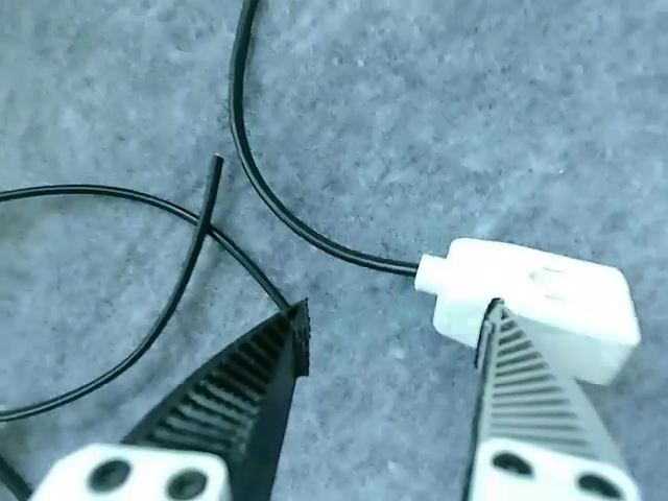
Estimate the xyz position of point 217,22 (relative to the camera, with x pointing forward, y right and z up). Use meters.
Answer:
(0.154, -0.038, 0.074)

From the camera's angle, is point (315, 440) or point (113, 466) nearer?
point (113, 466)

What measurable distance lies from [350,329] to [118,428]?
3.85 inches

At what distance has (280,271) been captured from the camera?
162 mm

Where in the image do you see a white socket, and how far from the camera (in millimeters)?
[543, 293], 130 millimeters

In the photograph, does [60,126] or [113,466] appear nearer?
[113,466]

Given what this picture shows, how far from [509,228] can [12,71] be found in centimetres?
17.9

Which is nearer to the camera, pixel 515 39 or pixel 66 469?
pixel 66 469

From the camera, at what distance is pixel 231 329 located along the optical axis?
16.8cm

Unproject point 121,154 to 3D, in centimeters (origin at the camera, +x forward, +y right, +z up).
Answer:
(16.4, -7.4, 3.3)

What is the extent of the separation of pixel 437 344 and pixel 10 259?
0.159m

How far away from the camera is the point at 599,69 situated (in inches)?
5.47

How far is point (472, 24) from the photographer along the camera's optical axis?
5.61 inches

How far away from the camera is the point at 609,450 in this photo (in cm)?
7.5

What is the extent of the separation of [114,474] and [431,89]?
129 mm

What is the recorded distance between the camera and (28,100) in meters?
0.167

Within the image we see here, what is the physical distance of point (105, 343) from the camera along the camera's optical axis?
0.176 meters

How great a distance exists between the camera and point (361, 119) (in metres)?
0.151
